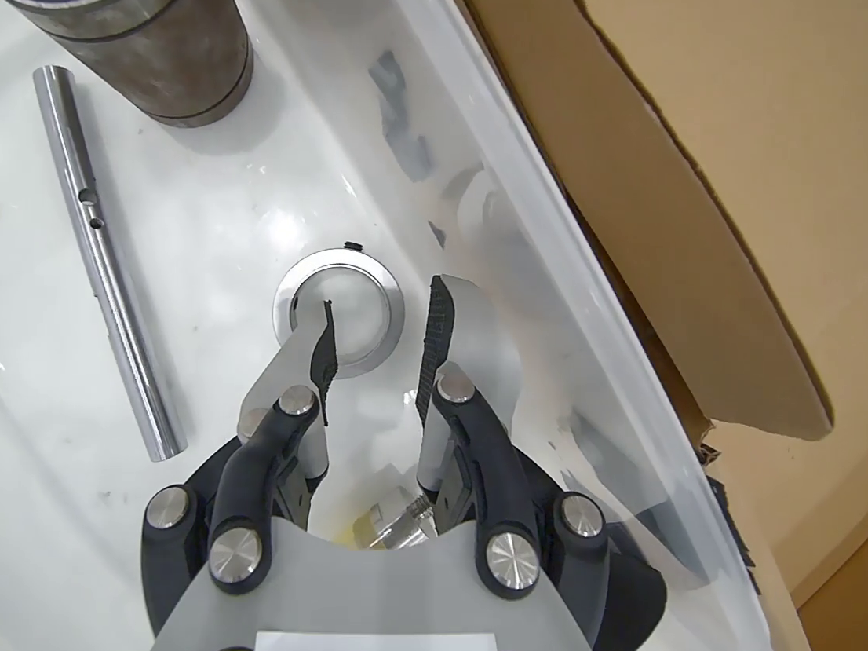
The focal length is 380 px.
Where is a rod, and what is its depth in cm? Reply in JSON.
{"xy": [107, 265], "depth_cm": 14.5}
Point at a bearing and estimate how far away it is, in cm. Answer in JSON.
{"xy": [144, 30], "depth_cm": 9.2}
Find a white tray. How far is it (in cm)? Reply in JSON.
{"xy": [537, 334], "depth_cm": 9.0}
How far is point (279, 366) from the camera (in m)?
0.100
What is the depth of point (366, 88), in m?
0.101
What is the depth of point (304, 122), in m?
0.149
